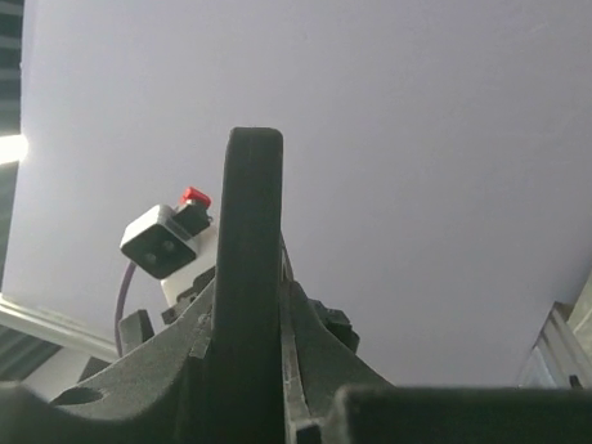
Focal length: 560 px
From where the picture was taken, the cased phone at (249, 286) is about 111 millimeters away.
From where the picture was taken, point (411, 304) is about 850 millimeters away.
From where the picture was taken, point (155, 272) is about 394 millimeters away.
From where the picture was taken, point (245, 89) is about 802 millimeters away.
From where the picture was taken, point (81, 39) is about 825 millimeters away.
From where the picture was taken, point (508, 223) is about 789 millimeters away.
